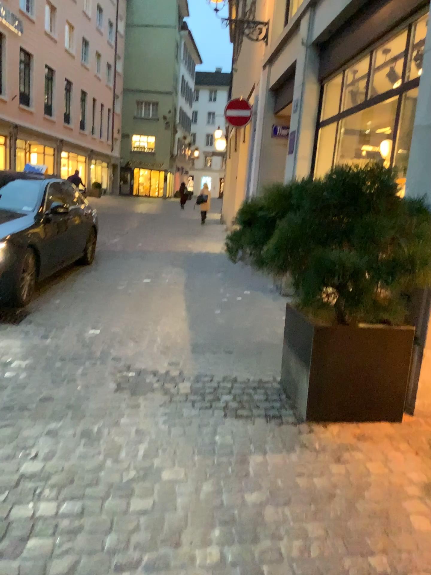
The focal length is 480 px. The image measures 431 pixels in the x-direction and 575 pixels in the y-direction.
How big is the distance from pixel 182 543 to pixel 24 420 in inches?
52.7

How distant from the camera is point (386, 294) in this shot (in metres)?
2.42

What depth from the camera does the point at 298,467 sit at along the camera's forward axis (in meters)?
2.38

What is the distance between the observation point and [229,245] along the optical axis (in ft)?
9.40

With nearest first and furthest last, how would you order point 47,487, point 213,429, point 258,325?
point 47,487
point 213,429
point 258,325

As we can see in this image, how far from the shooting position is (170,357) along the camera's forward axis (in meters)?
3.88

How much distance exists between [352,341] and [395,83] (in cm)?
239

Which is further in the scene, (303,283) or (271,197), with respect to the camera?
(271,197)

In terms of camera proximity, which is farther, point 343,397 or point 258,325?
point 258,325

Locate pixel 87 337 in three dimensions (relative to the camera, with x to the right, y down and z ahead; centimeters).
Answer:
(-115, 50, 429)

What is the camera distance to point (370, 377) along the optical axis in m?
2.78

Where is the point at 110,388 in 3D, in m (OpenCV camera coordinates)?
(-0.70, 0.72, 3.19)

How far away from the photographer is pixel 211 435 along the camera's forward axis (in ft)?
8.67

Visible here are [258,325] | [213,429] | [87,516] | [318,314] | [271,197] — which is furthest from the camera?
[258,325]

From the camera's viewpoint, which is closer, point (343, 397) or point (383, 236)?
point (383, 236)

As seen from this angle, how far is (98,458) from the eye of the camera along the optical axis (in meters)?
2.35

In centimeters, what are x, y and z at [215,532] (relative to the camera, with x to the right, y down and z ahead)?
(0, 99, 187)

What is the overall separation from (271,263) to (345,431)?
3.62ft

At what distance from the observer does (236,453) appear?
247 centimetres

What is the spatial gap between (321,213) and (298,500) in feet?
4.65

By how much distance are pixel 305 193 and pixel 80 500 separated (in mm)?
1888

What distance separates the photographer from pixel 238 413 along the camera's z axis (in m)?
2.93

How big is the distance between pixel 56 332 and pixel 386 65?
3745mm
